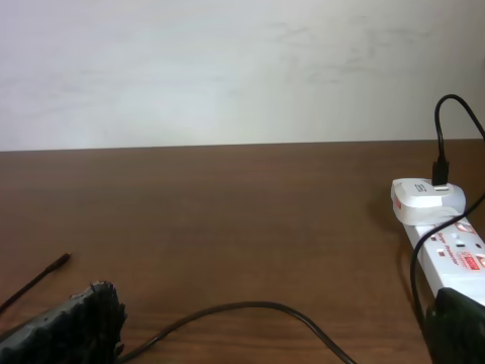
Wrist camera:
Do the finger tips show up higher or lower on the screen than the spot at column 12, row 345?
higher
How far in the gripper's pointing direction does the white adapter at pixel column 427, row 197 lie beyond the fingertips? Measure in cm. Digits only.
23.3
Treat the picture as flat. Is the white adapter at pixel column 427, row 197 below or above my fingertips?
above
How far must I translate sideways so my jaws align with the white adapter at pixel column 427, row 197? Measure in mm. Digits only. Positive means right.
155
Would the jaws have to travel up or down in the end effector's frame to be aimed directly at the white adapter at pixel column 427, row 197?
down
